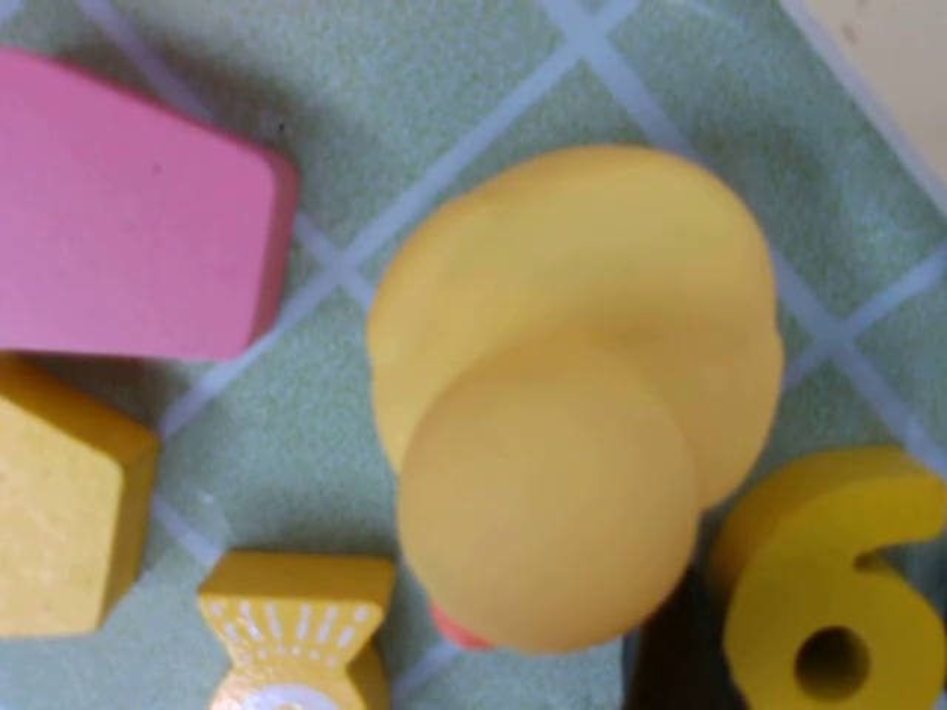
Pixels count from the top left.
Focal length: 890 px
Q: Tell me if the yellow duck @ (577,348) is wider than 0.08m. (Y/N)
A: N.
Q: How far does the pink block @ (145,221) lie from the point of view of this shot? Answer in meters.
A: Maybe 0.100m.
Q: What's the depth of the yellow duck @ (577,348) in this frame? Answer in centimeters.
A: I'd estimate 8.7cm.
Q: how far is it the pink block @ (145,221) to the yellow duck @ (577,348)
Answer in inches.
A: It's about 2.0in.
